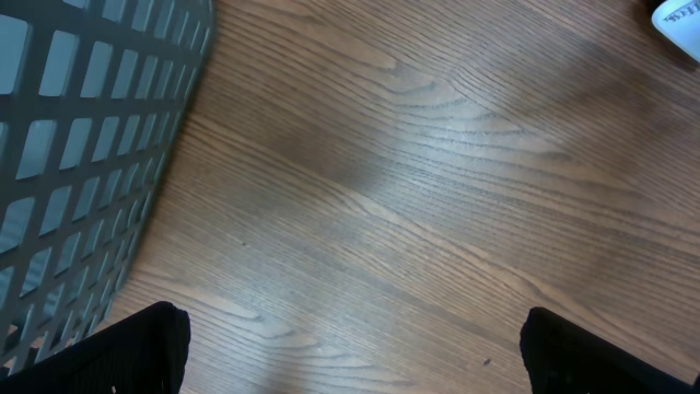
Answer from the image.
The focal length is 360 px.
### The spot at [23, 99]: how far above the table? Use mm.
about 200 mm

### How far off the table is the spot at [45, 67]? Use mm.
about 194 mm

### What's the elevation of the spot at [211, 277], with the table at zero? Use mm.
about 0 mm

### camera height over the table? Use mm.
about 332 mm

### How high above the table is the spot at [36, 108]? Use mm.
about 192 mm

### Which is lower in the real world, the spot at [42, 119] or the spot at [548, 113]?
the spot at [548, 113]

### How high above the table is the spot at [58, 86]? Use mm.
about 185 mm

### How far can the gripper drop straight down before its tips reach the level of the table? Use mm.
about 247 mm

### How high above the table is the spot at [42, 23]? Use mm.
about 199 mm

